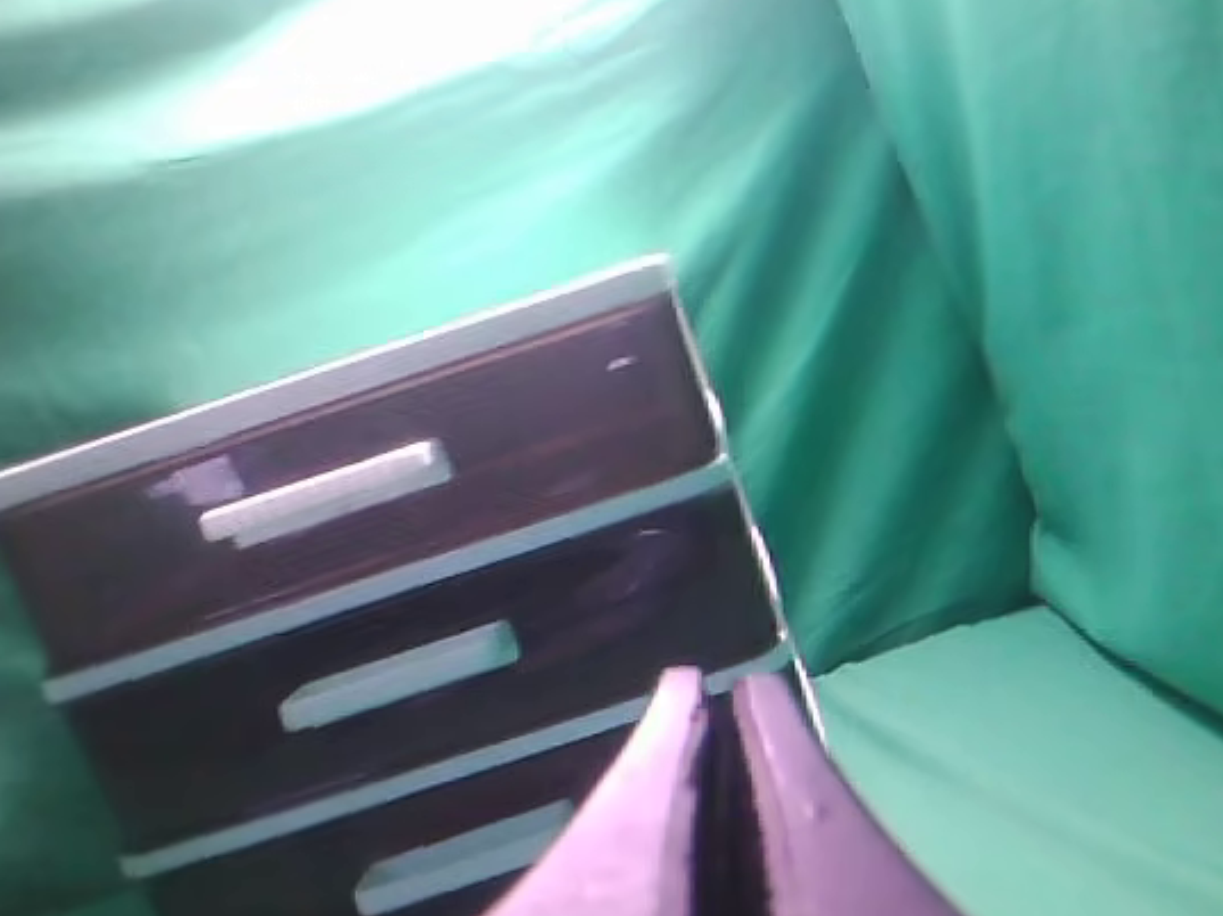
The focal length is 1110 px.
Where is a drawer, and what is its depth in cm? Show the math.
Pixel: (483, 657)
Edge pixels: (104, 785), (765, 569)
Span in pixels = sqrt((765 - 104)**2 + (785 - 569)**2) = 695 px
Actual span ~ 31.8 cm
Distance = focal length * actual span / span in pixels = 1110 * 31.8 / 695 = 50.8 cm
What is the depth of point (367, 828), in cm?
52.2
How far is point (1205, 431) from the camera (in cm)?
44.9
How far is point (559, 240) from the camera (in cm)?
68.4
